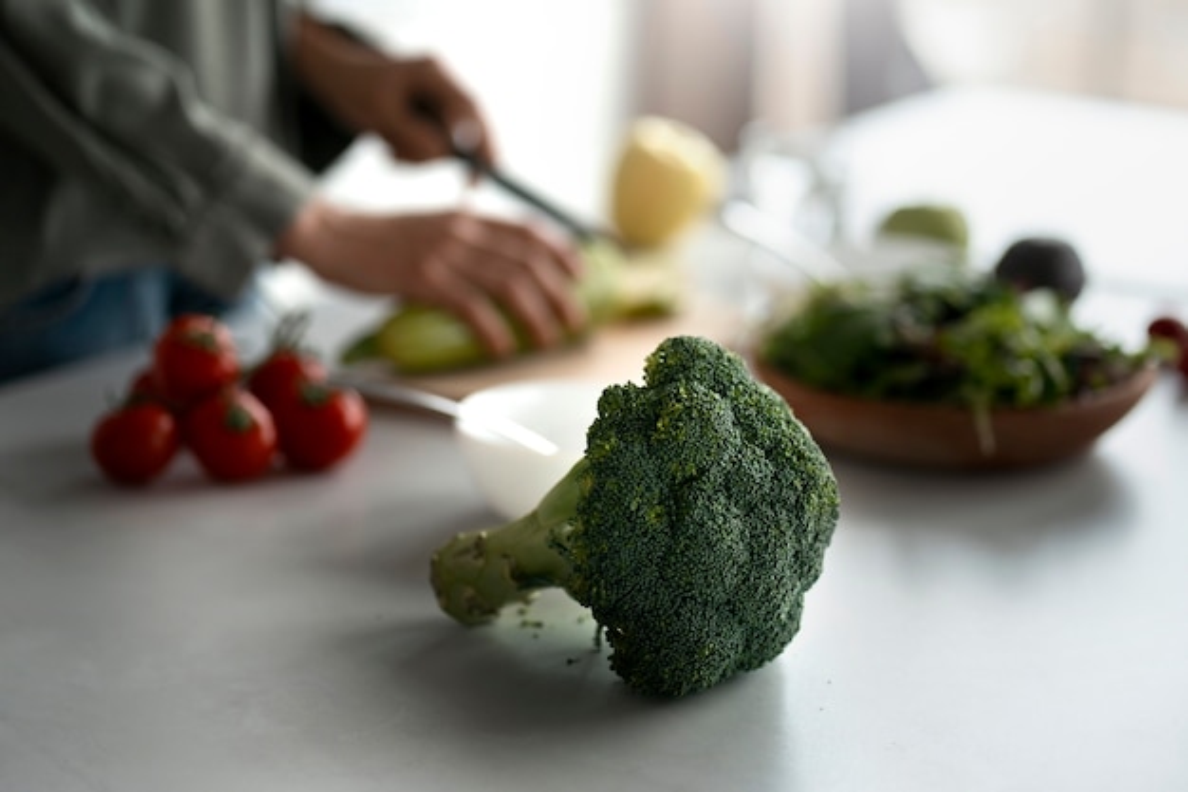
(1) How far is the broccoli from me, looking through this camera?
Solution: About 3.5ft from the camera.
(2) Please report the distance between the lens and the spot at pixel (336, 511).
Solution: About 4.3ft from the camera.
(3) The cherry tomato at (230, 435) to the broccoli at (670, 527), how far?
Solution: About 1.1ft, straight-line.
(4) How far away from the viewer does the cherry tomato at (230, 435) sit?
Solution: That's 4.3ft.
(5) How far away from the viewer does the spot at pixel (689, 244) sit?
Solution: 5.9ft.
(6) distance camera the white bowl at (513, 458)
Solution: About 4.1ft from the camera.
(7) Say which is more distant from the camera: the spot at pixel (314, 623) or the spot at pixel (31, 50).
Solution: It would be the spot at pixel (31, 50).
